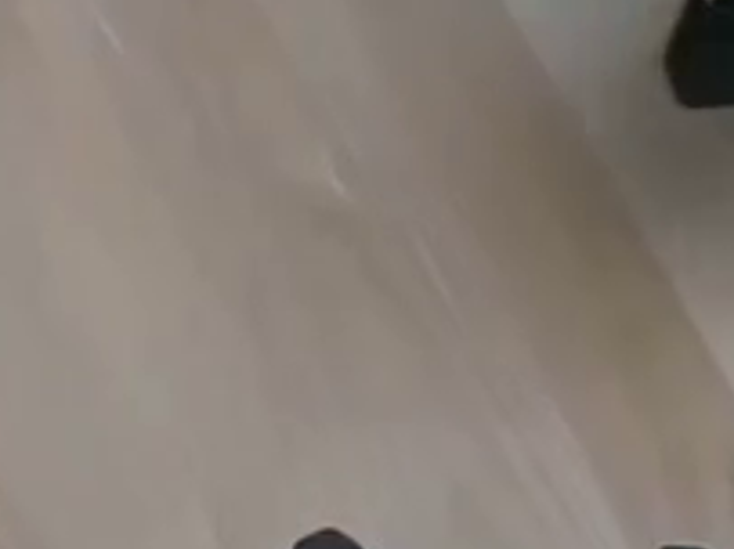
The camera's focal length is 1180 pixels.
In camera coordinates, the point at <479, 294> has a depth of 31.0 centimeters.
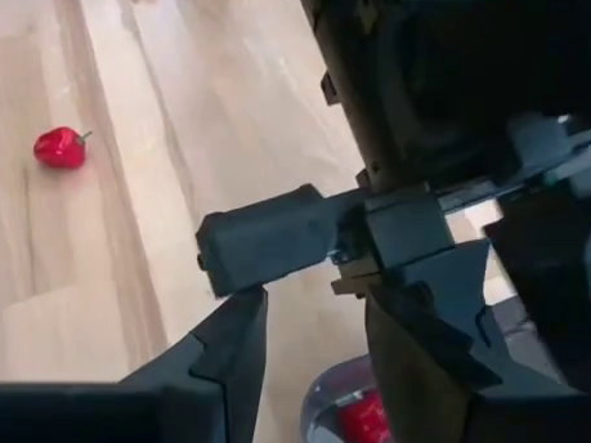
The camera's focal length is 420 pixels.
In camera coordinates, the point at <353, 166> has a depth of 34.1 centimeters.
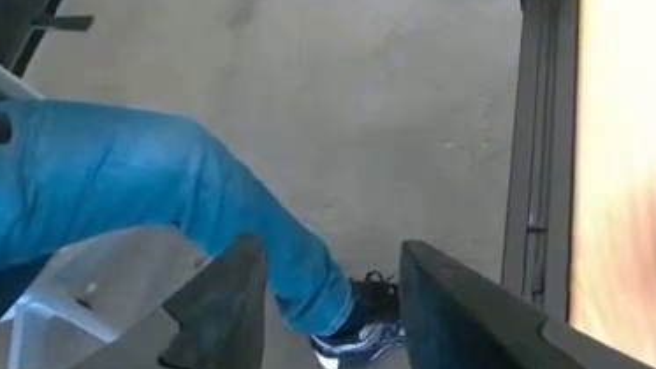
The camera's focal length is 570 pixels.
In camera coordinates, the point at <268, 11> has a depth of 170.3 centimeters.
